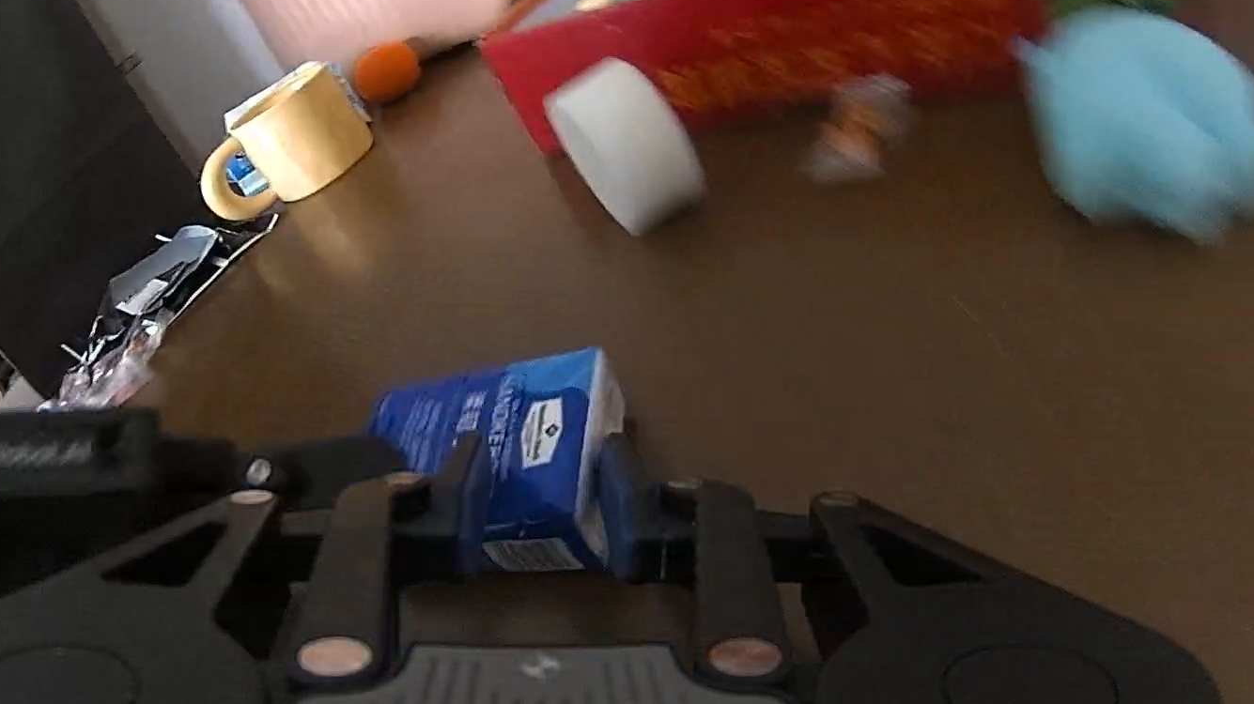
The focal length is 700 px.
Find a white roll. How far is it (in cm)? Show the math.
Position in the image: (627, 146)
Opposite edges: (582, 74), (672, 215)
Apparent span = √((672 - 582)² + (215 - 74)²) = 167 px
True span ≈ 6.2 cm
Distance from the camera = focal length · true span / apparent span = 700 · 6.2 / 167 = 26.0 cm
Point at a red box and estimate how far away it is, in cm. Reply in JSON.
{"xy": [825, 43], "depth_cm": 24.9}
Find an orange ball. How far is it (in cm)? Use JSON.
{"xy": [388, 71], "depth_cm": 61.8}
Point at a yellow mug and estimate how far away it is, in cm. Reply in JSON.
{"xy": [299, 146], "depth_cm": 51.0}
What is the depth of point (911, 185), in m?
0.216
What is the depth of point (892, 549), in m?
0.081
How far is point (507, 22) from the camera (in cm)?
35.0
